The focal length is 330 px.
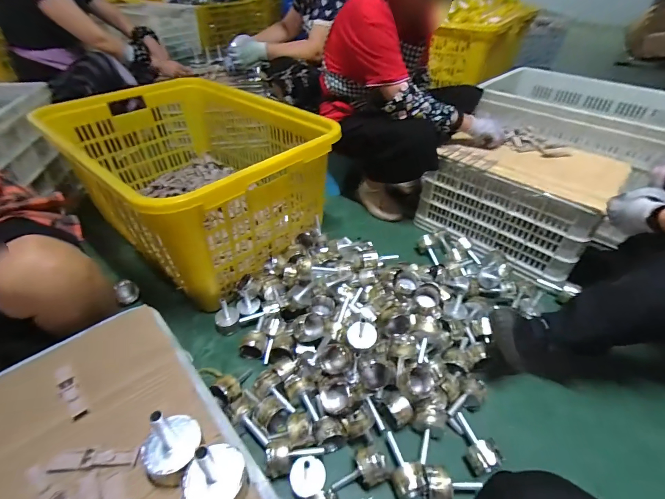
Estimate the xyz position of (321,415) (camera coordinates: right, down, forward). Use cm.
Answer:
(-2.3, 34.7, 70.0)

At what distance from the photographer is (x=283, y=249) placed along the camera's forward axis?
1026mm

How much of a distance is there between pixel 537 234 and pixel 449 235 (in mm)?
267

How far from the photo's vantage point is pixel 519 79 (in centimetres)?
151.1

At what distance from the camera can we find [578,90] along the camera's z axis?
140.3 cm

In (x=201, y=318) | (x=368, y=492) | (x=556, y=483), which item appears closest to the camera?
(x=556, y=483)

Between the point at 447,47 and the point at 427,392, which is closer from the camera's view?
the point at 427,392

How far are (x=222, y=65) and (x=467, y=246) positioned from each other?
1453mm

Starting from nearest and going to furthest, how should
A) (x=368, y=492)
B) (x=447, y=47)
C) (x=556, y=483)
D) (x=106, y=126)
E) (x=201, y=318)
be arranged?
1. (x=556, y=483)
2. (x=368, y=492)
3. (x=201, y=318)
4. (x=106, y=126)
5. (x=447, y=47)

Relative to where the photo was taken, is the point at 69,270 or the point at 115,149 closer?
the point at 69,270

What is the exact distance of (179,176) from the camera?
138.8cm

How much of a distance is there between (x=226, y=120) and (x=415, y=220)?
0.90m

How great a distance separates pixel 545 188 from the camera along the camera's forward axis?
929 mm

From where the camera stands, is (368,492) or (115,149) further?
(115,149)

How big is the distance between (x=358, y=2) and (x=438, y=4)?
24.0 centimetres

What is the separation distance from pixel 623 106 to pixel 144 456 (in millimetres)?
1860

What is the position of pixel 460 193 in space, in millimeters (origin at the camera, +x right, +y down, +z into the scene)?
(419, -184, 1090)

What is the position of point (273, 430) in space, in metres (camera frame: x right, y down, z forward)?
(-0.125, 0.380, 0.700)

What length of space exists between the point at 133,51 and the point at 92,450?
154.6 cm

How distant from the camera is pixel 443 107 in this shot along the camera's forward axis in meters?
1.02

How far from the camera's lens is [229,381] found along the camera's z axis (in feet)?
2.36

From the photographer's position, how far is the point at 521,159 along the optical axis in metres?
1.04

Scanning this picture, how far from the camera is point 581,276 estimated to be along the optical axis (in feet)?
3.93
